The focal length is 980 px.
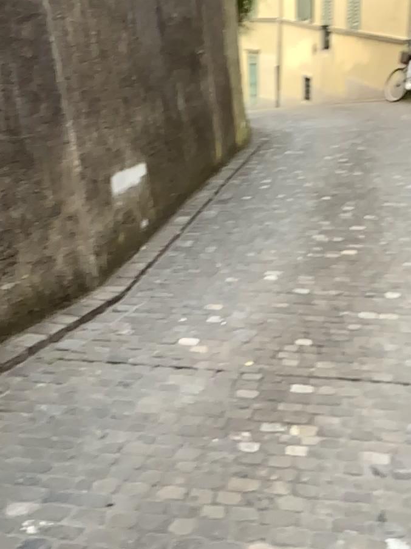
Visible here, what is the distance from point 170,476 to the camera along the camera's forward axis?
10.4 feet

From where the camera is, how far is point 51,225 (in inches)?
197

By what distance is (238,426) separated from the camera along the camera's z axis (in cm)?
357

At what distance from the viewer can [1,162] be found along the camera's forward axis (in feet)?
15.0

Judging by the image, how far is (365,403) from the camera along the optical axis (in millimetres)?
3775

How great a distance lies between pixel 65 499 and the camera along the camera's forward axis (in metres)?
3.02

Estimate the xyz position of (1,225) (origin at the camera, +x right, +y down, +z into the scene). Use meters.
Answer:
(-0.94, -0.22, 4.54)

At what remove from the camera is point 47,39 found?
16.6 feet

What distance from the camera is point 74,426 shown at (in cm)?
359

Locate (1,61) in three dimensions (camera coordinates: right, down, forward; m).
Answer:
(-0.94, -0.97, 4.59)

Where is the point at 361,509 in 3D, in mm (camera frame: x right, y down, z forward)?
(479, 716, 2959)

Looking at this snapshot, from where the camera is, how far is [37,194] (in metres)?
4.87
